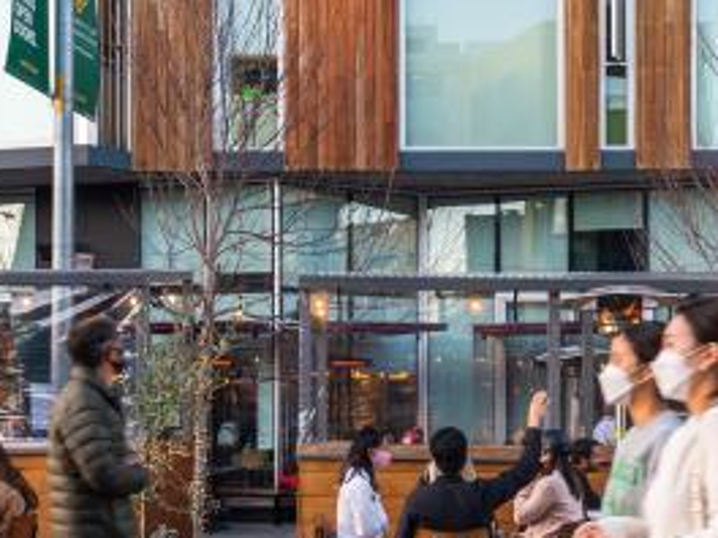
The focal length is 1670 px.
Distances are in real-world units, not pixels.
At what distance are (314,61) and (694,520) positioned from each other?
60.6 feet

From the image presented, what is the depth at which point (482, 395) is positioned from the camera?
49.2 ft

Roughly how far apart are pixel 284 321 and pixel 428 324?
7.36m

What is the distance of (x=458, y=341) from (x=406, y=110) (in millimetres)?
8720

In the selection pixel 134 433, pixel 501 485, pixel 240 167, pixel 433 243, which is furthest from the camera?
pixel 433 243

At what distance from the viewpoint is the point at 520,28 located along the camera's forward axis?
2330 centimetres

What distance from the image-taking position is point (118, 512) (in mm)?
7143

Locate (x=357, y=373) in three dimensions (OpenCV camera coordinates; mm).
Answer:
(-9, 935, 14906)

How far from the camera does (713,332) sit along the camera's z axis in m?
4.55

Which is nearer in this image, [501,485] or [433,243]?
[501,485]

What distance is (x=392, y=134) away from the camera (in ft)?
75.3

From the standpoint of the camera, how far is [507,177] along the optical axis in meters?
23.7

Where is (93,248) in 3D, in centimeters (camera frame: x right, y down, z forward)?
(-381, -29, 2438)

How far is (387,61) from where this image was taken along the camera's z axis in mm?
22991

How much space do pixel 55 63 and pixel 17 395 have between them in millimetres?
4151

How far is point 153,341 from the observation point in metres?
15.2

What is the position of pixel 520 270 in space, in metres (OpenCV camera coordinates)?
(2.36, 0.02, 24.21)

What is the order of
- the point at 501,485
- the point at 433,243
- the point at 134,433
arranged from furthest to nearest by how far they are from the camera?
1. the point at 433,243
2. the point at 134,433
3. the point at 501,485

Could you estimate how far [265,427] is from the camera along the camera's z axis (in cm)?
2279

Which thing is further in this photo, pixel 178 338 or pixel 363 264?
pixel 363 264

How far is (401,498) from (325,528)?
1756 mm

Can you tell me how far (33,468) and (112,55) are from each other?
33.8ft
